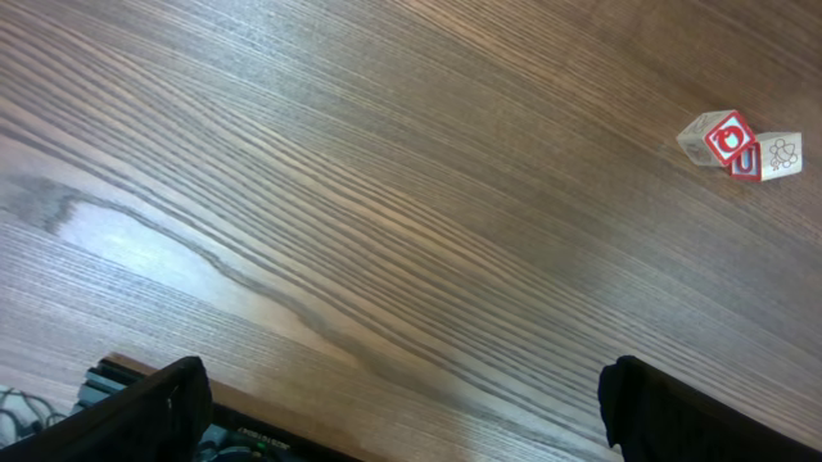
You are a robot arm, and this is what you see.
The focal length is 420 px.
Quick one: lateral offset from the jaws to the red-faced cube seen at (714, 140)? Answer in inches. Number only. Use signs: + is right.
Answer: 8.6
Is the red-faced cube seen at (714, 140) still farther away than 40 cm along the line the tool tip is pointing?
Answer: no
